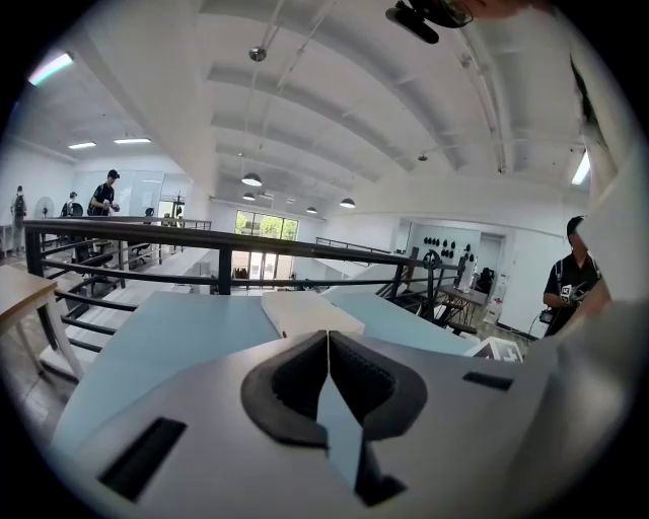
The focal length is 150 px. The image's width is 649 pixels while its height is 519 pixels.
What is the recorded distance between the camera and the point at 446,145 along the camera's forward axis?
2.282 m

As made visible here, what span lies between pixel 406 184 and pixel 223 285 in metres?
5.307

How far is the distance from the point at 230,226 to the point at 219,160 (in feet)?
8.851

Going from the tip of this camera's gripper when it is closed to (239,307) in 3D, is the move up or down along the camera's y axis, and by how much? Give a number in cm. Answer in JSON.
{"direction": "down", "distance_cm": 13.7}

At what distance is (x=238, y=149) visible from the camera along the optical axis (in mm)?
3862

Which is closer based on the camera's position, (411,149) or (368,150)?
(411,149)

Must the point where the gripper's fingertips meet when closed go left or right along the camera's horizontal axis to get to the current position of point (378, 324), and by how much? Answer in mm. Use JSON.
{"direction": "right", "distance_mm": 221}

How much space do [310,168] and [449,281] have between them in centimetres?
553.8

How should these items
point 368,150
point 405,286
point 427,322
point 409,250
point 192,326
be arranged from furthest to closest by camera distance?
point 409,250
point 405,286
point 368,150
point 427,322
point 192,326

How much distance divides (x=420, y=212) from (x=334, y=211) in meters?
3.468

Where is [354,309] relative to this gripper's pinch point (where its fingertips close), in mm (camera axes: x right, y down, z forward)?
(136, 202, 623)

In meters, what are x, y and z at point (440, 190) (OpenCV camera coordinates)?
(3.153, -1.881, 3.403)

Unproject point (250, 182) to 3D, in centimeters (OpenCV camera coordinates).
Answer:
(-183.9, -187.3, 334.1)

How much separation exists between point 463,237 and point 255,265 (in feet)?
29.319

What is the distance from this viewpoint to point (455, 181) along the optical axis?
119.05 inches

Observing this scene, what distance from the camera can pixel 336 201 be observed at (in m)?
6.362

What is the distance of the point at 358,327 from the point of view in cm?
44.8

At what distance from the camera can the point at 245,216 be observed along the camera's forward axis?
592.3 cm

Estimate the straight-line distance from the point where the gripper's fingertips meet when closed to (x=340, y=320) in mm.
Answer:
395

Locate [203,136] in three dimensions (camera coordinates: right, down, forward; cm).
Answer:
(-303.6, -305.0, 257.1)

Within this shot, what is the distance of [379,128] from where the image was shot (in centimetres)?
262.7

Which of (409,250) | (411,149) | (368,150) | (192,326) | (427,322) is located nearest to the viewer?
(192,326)

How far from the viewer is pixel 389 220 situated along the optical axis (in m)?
4.901

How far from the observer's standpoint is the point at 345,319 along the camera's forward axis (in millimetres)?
487

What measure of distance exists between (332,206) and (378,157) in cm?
298.5

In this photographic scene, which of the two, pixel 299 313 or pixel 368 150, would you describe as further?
pixel 368 150

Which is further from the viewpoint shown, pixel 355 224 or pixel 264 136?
pixel 355 224
